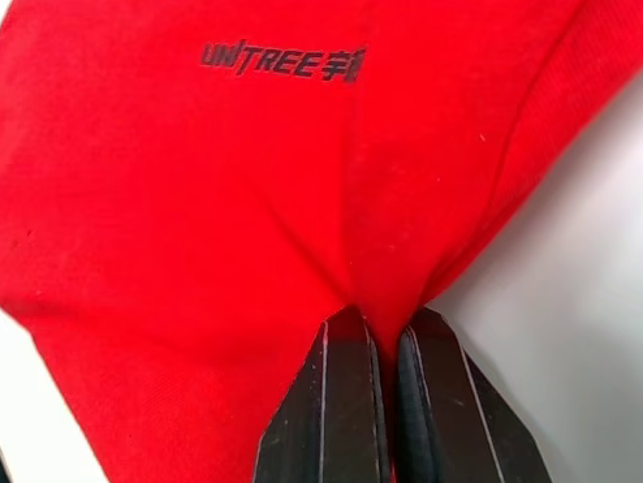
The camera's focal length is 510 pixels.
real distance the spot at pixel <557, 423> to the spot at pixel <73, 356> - 5.3 in
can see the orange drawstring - 0
